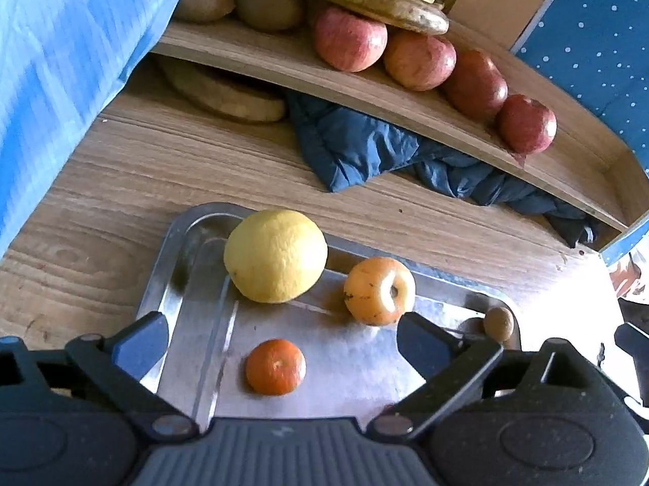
the small mandarin @ (276,367) grip opening ... 34 millimetres
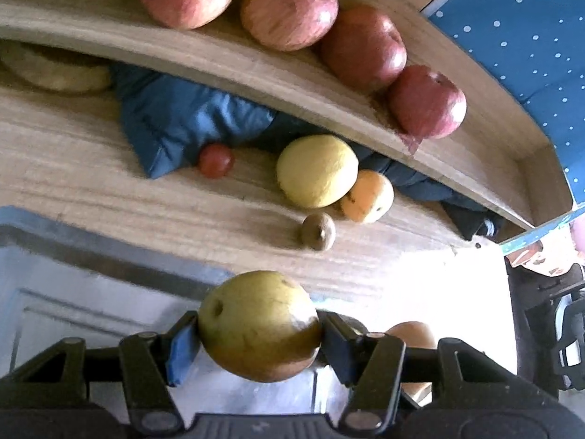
the pear @ (259,326) grip opening ... 45 millimetres
